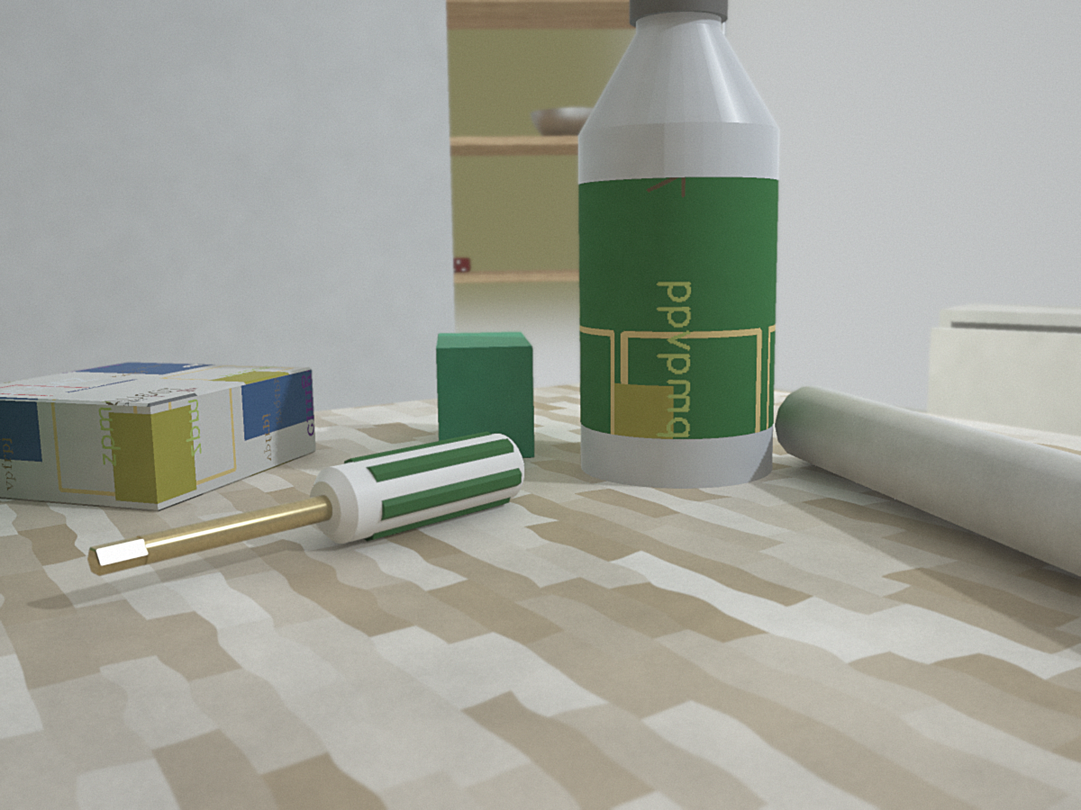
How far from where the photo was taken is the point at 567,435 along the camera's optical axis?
0.391 m

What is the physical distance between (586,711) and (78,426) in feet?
0.635

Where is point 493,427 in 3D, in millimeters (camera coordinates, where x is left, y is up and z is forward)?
(16, -8, 348)

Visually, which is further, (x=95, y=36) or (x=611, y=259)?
(x=95, y=36)

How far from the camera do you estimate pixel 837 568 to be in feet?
0.753

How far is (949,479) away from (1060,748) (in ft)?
0.346

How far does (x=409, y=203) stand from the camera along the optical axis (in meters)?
0.756

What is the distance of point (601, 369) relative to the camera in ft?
1.023

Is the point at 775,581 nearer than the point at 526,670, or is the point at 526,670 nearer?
the point at 526,670

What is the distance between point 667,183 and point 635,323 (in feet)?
0.136

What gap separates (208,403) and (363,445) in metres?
0.082

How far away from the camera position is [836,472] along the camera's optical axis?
0.999ft

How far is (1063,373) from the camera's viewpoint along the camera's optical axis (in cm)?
136.2

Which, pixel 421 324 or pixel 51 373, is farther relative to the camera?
pixel 421 324

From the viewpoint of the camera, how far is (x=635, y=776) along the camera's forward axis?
0.142m

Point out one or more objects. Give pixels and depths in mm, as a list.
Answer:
- block (485, 386): 346 mm
- bottle (677, 260): 294 mm

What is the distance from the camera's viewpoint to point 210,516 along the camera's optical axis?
282 millimetres

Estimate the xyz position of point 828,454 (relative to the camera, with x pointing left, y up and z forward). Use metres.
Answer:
(-0.085, -0.015, 0.302)
